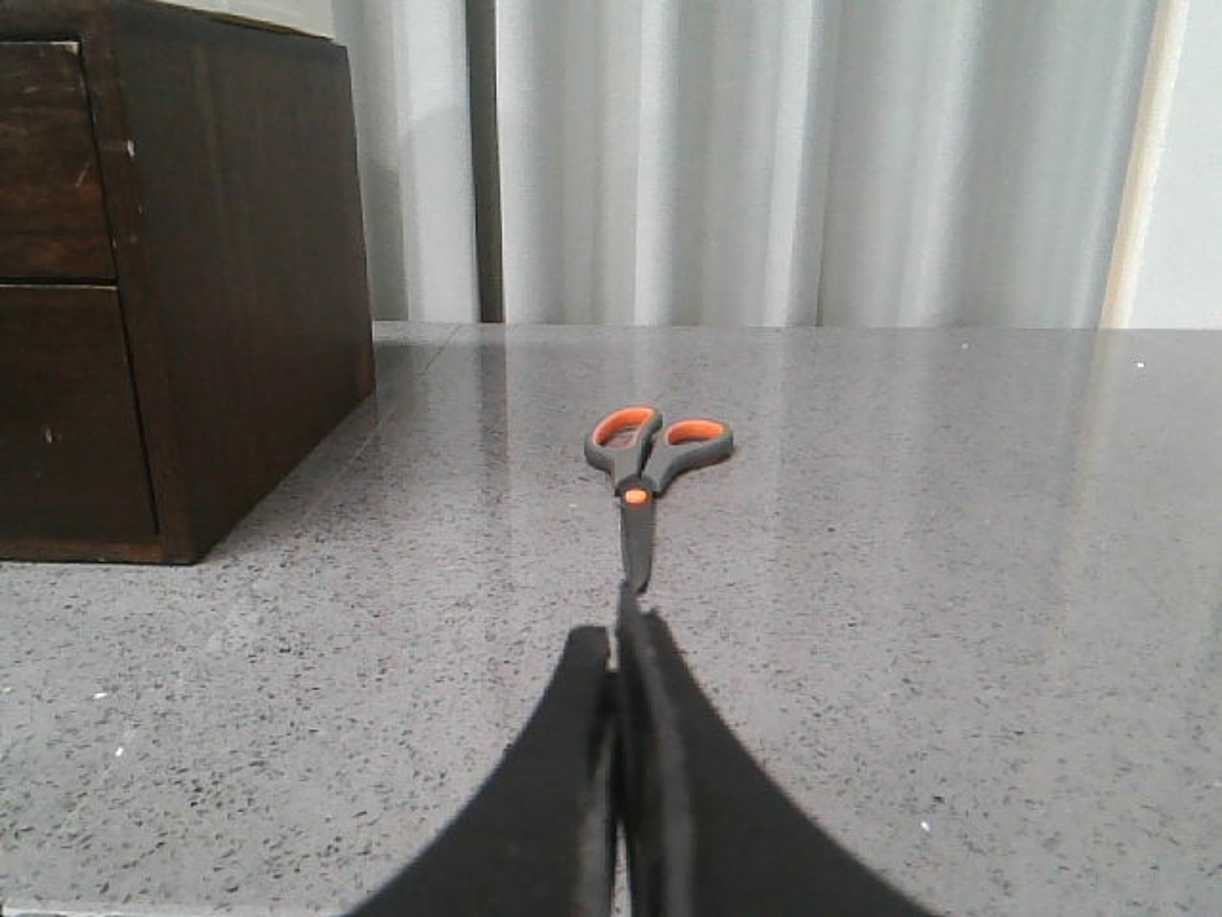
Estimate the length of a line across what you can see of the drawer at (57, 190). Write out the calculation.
Physical size ≈ 7.8 cm
Edge pixels: (57, 42), (57, 277)
Size in pixels = 277 - 42 = 235 px
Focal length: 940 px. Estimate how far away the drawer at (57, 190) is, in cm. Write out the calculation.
Distance = focal length * physical size / size in pixels = 940 * 7.8 / 235 = 31.2 cm
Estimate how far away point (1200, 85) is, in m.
0.70
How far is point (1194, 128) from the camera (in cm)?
71.5
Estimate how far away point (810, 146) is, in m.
0.73
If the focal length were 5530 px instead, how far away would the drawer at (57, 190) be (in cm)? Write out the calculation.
Distance = focal length * physical size / size in pixels = 5530 * 7.8 / 235 = 183.5 cm
